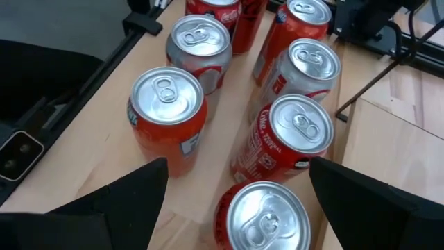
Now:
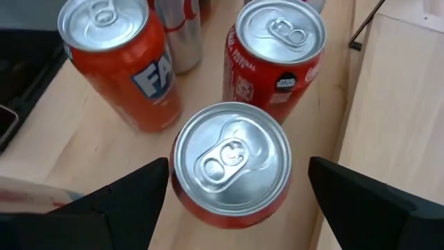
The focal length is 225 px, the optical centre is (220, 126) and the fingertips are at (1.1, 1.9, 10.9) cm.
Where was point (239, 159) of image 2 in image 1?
[273, 229]
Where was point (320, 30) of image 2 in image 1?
[329, 128]
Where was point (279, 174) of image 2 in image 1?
[300, 245]
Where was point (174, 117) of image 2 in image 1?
[191, 165]
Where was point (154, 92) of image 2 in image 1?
[189, 150]
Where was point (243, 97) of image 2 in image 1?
[264, 166]
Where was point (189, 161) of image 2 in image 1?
[236, 225]
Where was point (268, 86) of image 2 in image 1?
[288, 164]
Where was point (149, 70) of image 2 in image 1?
[193, 138]
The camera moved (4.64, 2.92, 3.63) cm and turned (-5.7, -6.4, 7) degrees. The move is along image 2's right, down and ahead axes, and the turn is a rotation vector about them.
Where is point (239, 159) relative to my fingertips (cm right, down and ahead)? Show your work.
Match in image 1: (273, 229)
Lens distortion: small
Corrected for the turn = (273, 229) rotated by (5.7, 6.4, -7) degrees = (309, 198)
Shift in x = 309 - 239 = 70 px
Pixels from centre = 309 - 220 = 89 px
Depth = (focal length * move right - pixels from centre * move ahead) / shift = (225 * 4.64 - 89 * 3.63) / 70 = (1044 - 323.07) / 70 = 720.93 / 70 = 10.3 cm
Right of the camera = (x - centre x) * depth / focal length = (239 - 220) * 10.3 / 225 = 0.9 cm
Down from the camera = (y - centre y) * depth / focal length = (159 - 126) * 10.3 / 225 = 1.5 cm
From the fingertips = (right, down, depth) - fingertips = (0.9, 1.5, 10.3) - (1.1, 1.9, 10.9) = (-0.2, -0.4, -0.6) cm
Would closing now pinch that exact spot? yes
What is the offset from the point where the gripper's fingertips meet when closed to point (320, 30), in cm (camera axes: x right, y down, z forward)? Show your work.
Match in image 1: (329, 128)
Lens distortion: small
Corrected for the turn = (329, 128) rotated by (5.7, 6.4, -7) degrees = (361, 89)
Shift in y = 89 - 30 = 59 px
Pixels from centre = 89 - 126 = -37 px
Depth = (focal length * move down - pixels from centre * move ahead) / shift = (225 * 2.92 - (-37) * 3.63) / 59 = (657 - (-134.31)) / 59 = 791.31 / 59 = 13.4 cm
Right of the camera = (x - centre x) * depth / focal length = (320 - 220) * 13.4 / 225 = 6.0 cm
Down from the camera = (y - centre y) * depth / focal length = (30 - 126) * 13.4 / 225 = -5.7 cm
From the fingertips = (right, down, depth) - fingertips = (6.0, -5.7, 13.4) - (1.1, 1.9, 10.9) = (4.9, -7.6, 2.5) cm
Would closing now pinch that exact spot? no
